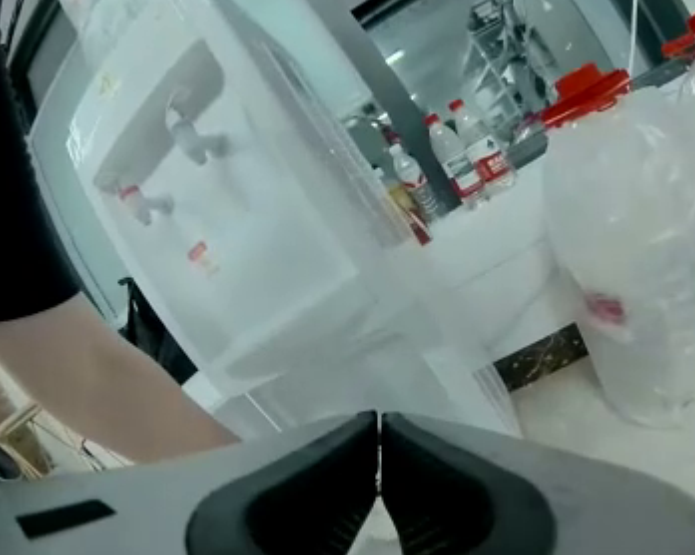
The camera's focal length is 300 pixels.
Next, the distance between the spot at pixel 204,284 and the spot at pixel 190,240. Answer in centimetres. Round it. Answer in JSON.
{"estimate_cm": 6}
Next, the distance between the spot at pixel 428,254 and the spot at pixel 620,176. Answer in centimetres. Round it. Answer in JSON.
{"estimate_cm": 40}
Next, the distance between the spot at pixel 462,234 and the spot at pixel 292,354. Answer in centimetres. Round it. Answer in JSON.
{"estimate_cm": 44}
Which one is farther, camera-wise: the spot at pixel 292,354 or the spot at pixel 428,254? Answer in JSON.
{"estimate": "spot at pixel 428,254"}
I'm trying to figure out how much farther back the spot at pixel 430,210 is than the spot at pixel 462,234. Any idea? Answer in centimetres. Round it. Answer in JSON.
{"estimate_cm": 22}
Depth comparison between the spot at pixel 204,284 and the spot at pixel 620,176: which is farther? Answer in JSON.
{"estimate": "spot at pixel 204,284"}
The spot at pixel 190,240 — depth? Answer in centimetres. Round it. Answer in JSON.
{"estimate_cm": 36}
